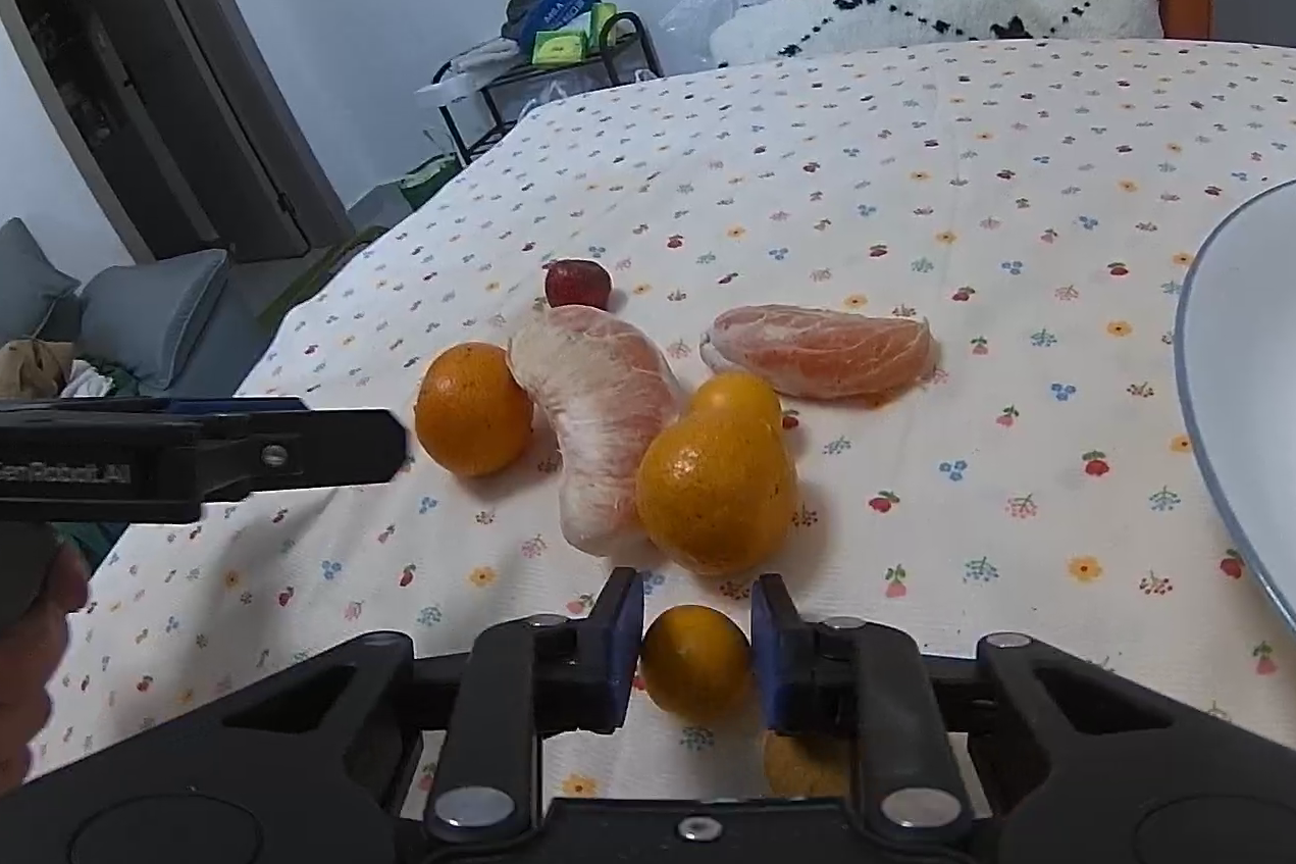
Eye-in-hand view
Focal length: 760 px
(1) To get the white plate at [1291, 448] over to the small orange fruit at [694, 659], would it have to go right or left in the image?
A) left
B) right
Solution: A
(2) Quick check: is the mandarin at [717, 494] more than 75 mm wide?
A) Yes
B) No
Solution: B
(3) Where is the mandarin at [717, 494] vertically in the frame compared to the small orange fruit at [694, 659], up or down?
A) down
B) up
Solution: B
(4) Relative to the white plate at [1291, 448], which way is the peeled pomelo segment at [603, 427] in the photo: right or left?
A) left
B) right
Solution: A
